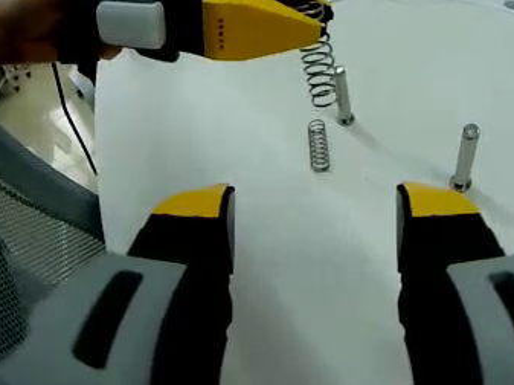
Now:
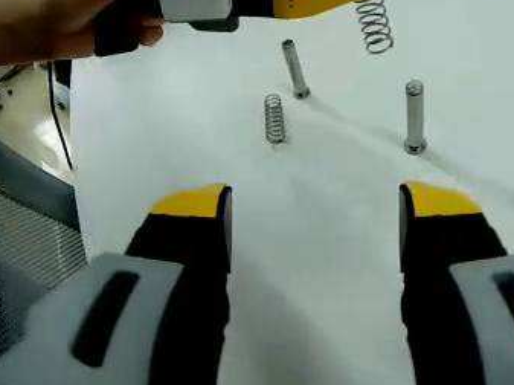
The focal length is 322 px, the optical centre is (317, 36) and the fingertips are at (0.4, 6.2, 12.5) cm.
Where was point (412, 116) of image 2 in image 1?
[463, 157]
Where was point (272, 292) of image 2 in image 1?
[291, 314]
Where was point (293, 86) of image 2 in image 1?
[338, 111]
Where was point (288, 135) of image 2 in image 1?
[331, 163]
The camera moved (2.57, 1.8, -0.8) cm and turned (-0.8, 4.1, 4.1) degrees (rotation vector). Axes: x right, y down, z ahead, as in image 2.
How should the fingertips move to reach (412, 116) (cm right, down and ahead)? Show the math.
Match in image 1: (463, 157)
Lens distortion: too large to triangulate
Depth ≈ 20.0 cm
Right of the camera ≈ 6.3 cm
Down from the camera ≈ 5.3 cm
Offset = (right, down, depth) - fingertips = (6.3, 5.3, 20.0) - (0.4, 6.2, 12.5) = (5.9, -0.9, 7.5) cm
If I closed now, would that point be between the fingertips? no
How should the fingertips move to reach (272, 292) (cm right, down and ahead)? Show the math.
Match in image 1: (291, 314)
Lens distortion: too large to triangulate
Depth ≈ 14.0 cm
Right of the camera ≈ -2.6 cm
Down from the camera ≈ 14.7 cm
Offset = (right, down, depth) - fingertips = (-2.6, 14.7, 14.0) - (0.4, 6.2, 12.5) = (-3.0, 8.5, 1.5) cm
If I closed now, would that point be between the fingertips? no
